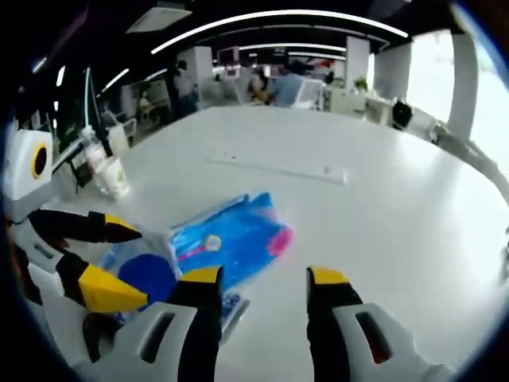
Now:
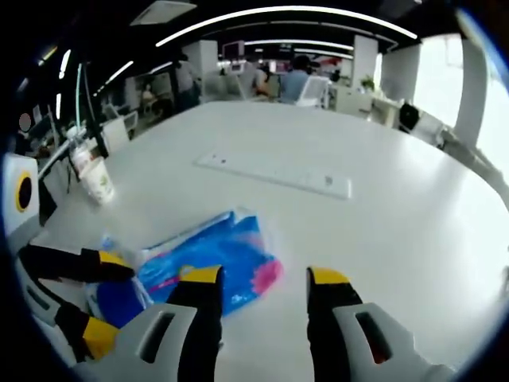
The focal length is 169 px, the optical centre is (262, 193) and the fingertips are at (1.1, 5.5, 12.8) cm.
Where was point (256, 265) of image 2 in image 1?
[271, 234]
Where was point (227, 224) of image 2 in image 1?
[242, 203]
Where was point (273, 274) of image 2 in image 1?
[285, 239]
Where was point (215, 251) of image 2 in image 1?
[235, 223]
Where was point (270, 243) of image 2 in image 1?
[282, 215]
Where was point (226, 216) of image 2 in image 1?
[241, 199]
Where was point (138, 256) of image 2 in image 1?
[164, 236]
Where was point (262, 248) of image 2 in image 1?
[275, 220]
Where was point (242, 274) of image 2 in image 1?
[259, 242]
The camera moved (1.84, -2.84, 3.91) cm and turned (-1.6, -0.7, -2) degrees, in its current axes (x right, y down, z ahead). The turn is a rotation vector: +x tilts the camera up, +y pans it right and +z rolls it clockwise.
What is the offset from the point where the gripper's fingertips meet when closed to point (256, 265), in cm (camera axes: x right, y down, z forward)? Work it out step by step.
In image 1: (271, 234)
Lens distortion: too large to triangulate
Depth ≈ 15.4 cm
Right of the camera ≈ -0.6 cm
Down from the camera ≈ 7.0 cm
From the fingertips = (right, down, depth) - fingertips = (-0.6, 7.0, 15.4) - (1.1, 5.5, 12.8) = (-1.7, 1.5, 2.6) cm
Is that point where the fingertips would close? no
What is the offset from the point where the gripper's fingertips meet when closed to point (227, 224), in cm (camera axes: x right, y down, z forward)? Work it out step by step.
In image 1: (242, 203)
Lens distortion: small
Corrected for the turn = (242, 203) rotated by (1.6, 0.7, 2) degrees = (244, 198)
Shift in y = 198 - 224 = -26 px
Pixels from centre = 198 - 193 = 5 px
Depth = (focal length * move down - pixels from centre * move ahead) / shift = (169 * (-2.84) - 5 * 3.91) / (-26) = (-479.96 - 19.55) / (-26) = -499.51 / (-26) = 19.2 cm
Right of the camera = (x - centre x) * depth / focal length = (227 - 262) * 19.2 / 169 = -4.0 cm
Down from the camera = (y - centre y) * depth / focal length = (224 - 193) * 19.2 / 169 = 3.5 cm
From the fingertips = (right, down, depth) - fingertips = (-4.0, 3.5, 19.2) - (1.1, 5.5, 12.8) = (-5.1, -2.0, 6.4) cm
Is that point where the fingertips would close? no
